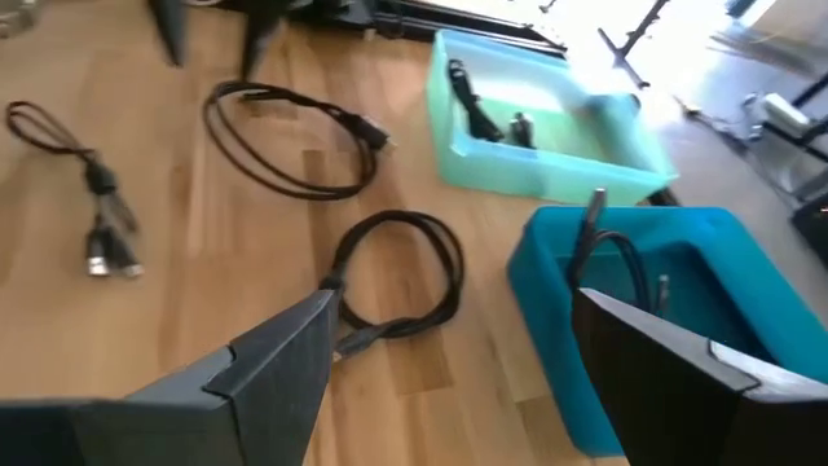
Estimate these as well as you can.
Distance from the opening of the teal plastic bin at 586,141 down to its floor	6.2 centimetres
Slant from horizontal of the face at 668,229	82°
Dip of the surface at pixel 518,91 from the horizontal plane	58°
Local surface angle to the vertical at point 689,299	88°
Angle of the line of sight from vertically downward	40°
